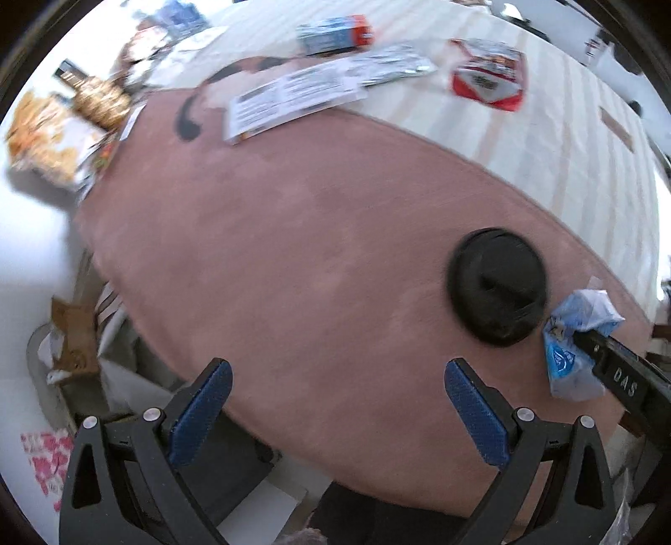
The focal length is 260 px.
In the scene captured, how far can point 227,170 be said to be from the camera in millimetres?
223

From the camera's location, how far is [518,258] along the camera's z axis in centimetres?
16.2

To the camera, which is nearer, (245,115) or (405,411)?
(405,411)

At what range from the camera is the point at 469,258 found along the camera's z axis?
16.9cm

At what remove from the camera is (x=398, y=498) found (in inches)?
6.38

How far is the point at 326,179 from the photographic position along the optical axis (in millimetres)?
201

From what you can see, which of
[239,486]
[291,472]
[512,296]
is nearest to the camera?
[512,296]

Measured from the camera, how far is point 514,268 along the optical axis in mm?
161

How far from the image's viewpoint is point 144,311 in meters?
0.23

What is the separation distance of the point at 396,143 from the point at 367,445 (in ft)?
0.81

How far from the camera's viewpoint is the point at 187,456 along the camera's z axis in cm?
6.1

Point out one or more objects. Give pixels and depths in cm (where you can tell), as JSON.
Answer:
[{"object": "wrapper", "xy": [565, 360]}, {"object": "black cup lid", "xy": [496, 287], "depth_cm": 16.2}]

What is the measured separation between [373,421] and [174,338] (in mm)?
200

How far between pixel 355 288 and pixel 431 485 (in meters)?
0.18

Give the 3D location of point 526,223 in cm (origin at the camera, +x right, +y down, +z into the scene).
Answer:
(15.5, -5.1, 16.6)

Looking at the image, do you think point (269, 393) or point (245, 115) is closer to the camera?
point (269, 393)

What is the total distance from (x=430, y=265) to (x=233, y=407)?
0.20 metres

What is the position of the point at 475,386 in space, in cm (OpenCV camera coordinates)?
(5.1, 3.7, 8.0)
